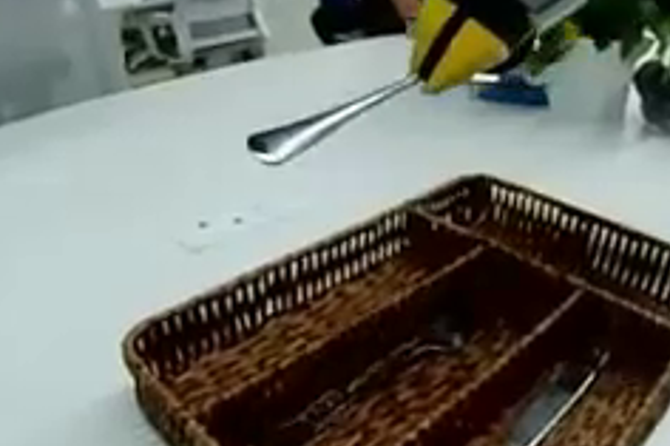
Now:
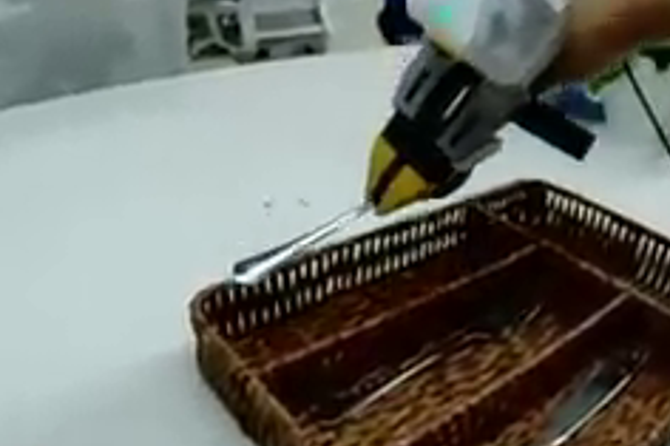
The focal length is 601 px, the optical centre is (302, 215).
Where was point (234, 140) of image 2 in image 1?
[167, 159]
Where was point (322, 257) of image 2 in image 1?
[258, 279]
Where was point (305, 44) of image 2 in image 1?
[242, 49]
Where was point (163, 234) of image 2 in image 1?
[98, 266]
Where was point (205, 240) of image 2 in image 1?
[137, 280]
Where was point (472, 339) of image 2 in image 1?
[422, 352]
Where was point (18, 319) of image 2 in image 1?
out of view
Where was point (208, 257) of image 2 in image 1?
[145, 286]
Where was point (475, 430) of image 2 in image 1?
out of view
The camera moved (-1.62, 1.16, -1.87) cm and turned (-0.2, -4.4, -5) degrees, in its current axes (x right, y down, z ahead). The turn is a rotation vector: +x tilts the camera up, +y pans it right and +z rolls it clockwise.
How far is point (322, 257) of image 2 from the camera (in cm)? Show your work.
Same point in image 1: (258, 279)
Lens distortion: small
Corrected for the turn = (258, 279) rotated by (0.2, 4.4, 5) degrees = (299, 275)
Parallax in x = 299 - 322 = -23 px
Pixels from centre = 299 - 302 = -3 px
Depth = (focal length * move right - pixels from centre * move ahead) / parallax = (601 * (-1.62) - (-3) * (-1.87)) / (-23) = (-973.62 - 5.61) / (-23) = -979.23 / (-23) = 42.6 cm
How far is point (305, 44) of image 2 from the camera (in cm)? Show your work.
Same point in image 1: (242, 49)
Lens distortion: small
Corrected for the turn = (242, 49) rotated by (0.2, 4.4, 5) degrees = (303, 45)
Parallax in x = 303 - 305 = -2 px, too small to triangulate
Estimated depth ≈ 270.8 cm
